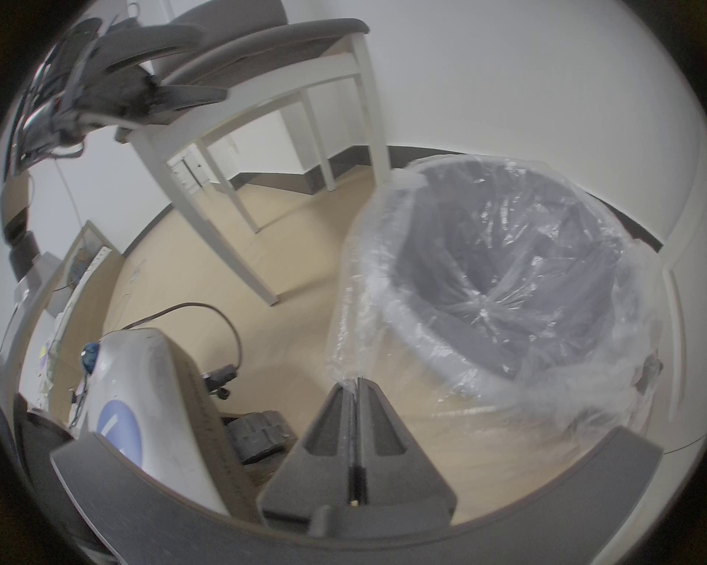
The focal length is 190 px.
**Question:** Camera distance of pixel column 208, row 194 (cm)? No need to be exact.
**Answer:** 145 cm

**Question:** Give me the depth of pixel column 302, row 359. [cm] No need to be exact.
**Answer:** 33 cm

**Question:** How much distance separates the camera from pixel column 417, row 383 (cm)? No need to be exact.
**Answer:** 27 cm

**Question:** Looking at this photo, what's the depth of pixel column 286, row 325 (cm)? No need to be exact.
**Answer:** 39 cm

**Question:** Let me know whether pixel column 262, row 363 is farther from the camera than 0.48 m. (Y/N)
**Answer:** N

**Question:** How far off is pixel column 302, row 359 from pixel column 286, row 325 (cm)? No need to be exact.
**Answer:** 9 cm

